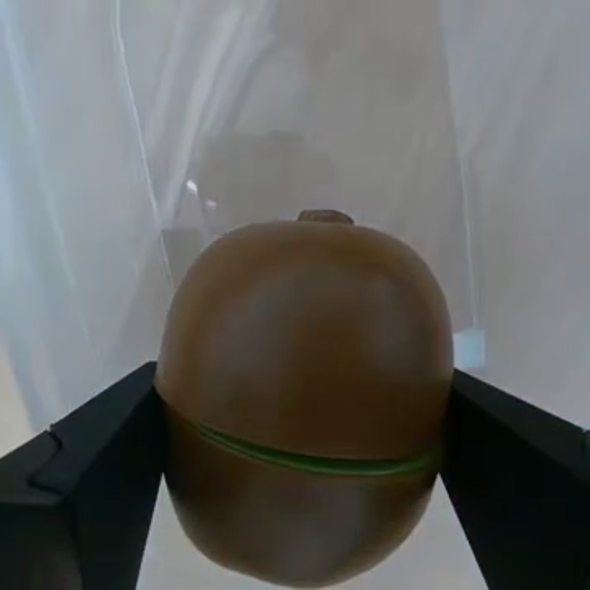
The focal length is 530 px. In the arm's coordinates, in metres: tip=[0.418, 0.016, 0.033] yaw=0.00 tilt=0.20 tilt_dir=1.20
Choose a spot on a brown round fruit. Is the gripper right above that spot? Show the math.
Brown round fruit: pixel (305, 394)
Going straight down, the gripper lands at: (305, 392)
Gap right in the picture ≈ -0.004 m
Gap up in the picture ≈ 0.010 m
Picture right, in the arm's axes = (cos(yaw), sin(yaw)) = (cos(0.00), sin(0.00)) = (1.000, 0.000)
Picture up, in the arm's axes = (-sin(yaw), cos(yaw)) = (0.000, 1.000)
Move = gap right * picture right + gap up * picture up = -0.004 * (1.000, 0.000) + 0.010 * (0.000, 1.000) = (-0.004, 0.010) m
Target = tip + move = (0.418, 0.016) + (-0.004, 0.010) = (0.414, 0.026) m
Distance to move = sqrt((-0.004)^2 + 0.010^2) = 0.011 m
Lined up (within 0.02 m)? 0.011 < 0.02, so yes
